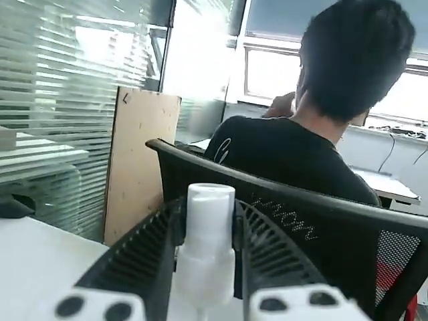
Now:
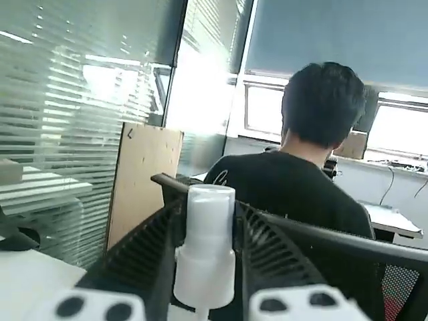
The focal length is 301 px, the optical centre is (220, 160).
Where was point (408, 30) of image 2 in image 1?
out of view
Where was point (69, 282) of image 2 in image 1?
[67, 248]
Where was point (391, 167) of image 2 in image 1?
[392, 134]
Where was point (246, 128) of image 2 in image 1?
[246, 93]
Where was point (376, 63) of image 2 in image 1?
hidden
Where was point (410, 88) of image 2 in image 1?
[416, 52]
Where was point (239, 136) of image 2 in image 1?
[238, 101]
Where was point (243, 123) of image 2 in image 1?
[243, 88]
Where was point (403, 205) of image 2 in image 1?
[402, 172]
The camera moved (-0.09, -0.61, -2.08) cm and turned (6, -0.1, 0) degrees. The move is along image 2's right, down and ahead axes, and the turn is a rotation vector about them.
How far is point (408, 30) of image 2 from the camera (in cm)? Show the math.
In image 1: out of view, so can't triangulate
Estimated depth ~ 187.3 cm
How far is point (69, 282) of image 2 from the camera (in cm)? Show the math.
In image 1: (67, 248)
Lens distortion: small
With the camera's turn undone = (67, 248) rotated by (-6, 0.1, 0) degrees = (62, 283)
Disparity in x = 62 - 69 = -7 px, too small to triangulate
Estimated depth ~ 51.6 cm
